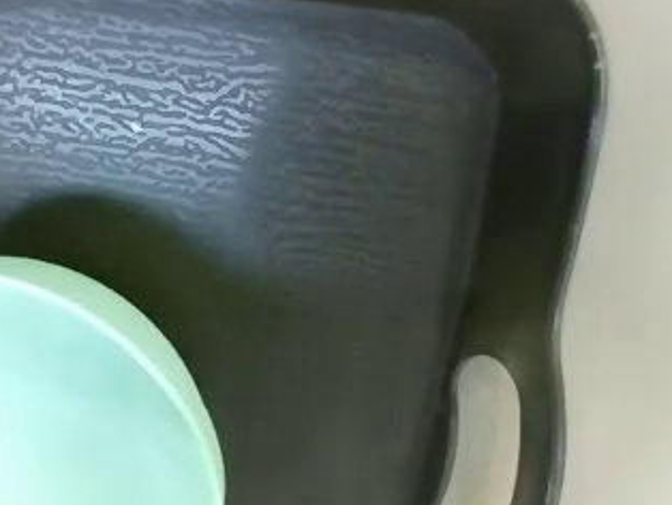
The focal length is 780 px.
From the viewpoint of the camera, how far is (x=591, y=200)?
0.671 ft

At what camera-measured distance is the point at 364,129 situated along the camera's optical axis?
0.195 metres

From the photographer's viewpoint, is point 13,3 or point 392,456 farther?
point 392,456

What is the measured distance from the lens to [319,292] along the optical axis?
0.208m

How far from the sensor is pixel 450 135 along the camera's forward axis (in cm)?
19.6

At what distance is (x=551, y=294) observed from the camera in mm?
185

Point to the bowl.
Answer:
(9, 458)

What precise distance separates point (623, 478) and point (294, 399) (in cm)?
11.2

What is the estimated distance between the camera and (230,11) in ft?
0.600

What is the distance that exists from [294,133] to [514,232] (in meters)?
0.061

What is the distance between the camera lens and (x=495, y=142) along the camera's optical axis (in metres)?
0.196

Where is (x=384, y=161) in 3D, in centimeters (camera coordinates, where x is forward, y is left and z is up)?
(19.7, -1.3, 2.3)

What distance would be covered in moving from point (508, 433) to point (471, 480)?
0.019 m

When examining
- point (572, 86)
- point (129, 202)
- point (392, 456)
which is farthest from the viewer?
point (392, 456)

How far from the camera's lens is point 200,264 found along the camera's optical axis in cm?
20.4

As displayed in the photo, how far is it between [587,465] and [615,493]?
0.017m

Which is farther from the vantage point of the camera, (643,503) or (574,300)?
(643,503)

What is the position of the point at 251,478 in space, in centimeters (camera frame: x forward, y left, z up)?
(22.7, 2.5, -6.8)
